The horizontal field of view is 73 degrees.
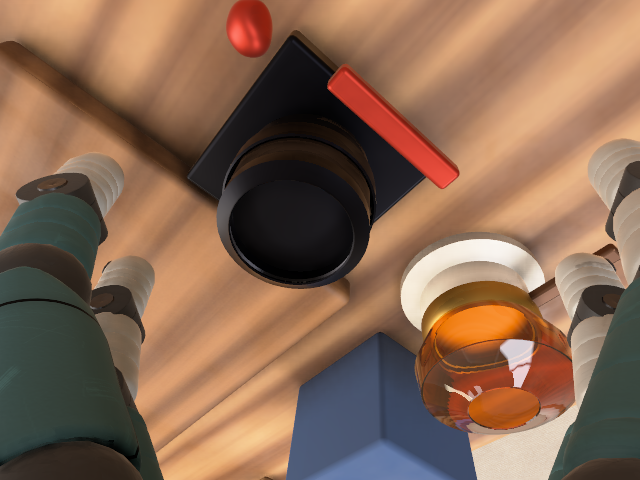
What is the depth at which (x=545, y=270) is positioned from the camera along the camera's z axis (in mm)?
283

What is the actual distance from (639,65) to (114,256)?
0.309 metres

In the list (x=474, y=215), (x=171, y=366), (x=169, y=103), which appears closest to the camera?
(x=169, y=103)

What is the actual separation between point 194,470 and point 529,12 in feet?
1.667

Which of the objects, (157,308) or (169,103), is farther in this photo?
(157,308)

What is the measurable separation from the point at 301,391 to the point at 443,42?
11.02 inches

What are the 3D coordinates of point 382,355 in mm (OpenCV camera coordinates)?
(44, 81, 307)

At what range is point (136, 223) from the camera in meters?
0.263

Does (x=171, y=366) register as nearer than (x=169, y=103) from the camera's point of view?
No

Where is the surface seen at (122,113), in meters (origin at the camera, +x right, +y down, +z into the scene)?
(-0.112, -0.072, 0.246)

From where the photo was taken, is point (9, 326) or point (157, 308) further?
point (157, 308)

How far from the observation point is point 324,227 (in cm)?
19.7

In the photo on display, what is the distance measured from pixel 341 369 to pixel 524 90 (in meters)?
0.226

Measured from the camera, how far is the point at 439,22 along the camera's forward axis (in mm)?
206

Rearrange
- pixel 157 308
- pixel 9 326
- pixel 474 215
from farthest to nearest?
1. pixel 157 308
2. pixel 474 215
3. pixel 9 326

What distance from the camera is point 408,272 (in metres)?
0.285

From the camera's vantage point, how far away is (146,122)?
0.248 m

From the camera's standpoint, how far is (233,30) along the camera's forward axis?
132mm

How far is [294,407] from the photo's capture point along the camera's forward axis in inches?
15.48

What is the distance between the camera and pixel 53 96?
0.728 ft

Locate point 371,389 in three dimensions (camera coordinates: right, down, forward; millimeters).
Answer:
(34, 100, 291)

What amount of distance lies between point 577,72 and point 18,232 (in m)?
0.239

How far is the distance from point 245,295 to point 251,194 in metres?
0.115
